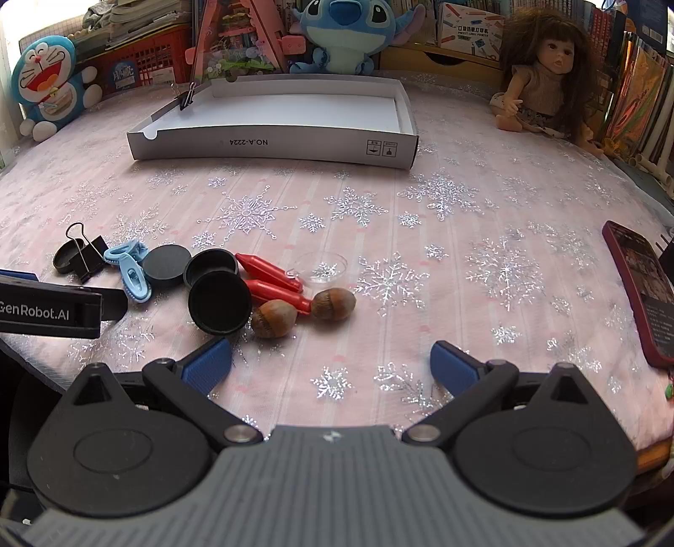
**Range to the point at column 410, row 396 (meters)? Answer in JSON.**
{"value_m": 0.138}

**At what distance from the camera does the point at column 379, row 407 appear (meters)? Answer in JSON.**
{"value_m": 0.135}

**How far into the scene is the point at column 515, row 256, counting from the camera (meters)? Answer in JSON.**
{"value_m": 0.203}

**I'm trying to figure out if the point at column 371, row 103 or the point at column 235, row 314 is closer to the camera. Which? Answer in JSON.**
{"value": "point at column 235, row 314"}

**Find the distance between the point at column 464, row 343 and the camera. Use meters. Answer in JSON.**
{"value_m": 0.157}

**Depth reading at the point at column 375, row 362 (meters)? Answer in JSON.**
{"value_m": 0.151}

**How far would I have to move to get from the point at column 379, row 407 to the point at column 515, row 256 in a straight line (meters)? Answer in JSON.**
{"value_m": 0.150}

